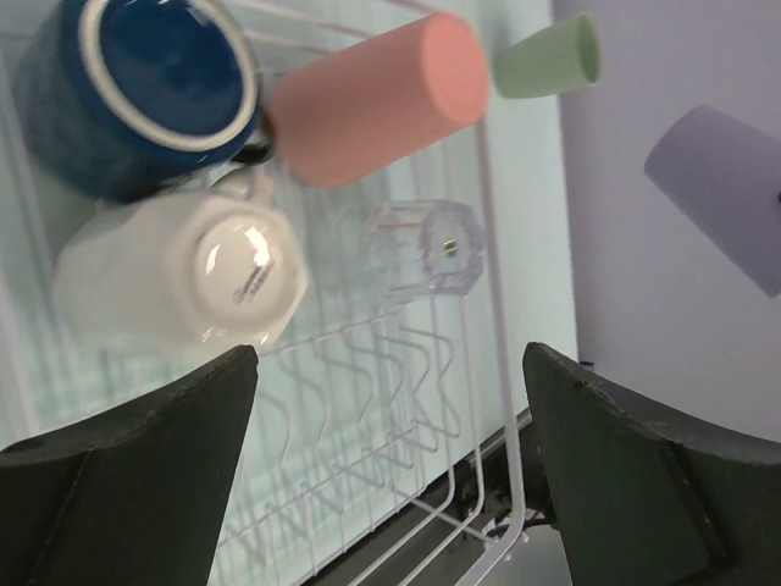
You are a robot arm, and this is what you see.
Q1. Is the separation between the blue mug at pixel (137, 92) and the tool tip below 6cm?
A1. no

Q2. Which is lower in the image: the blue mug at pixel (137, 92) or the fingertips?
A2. the fingertips

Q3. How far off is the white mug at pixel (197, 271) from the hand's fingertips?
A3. approx 7.9cm

